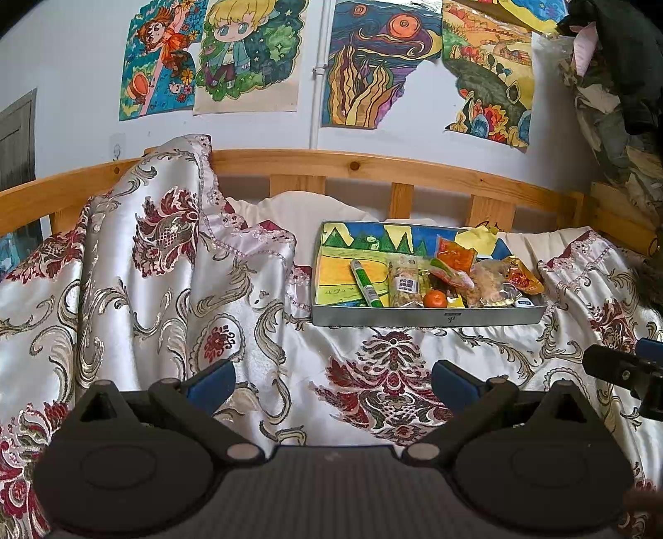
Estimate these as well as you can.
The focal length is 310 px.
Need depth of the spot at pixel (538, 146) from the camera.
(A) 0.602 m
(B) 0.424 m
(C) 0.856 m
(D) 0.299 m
(A)
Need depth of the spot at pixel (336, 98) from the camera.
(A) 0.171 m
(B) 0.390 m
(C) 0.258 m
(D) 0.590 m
(D)
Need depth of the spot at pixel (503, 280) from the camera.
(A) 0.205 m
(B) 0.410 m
(B)
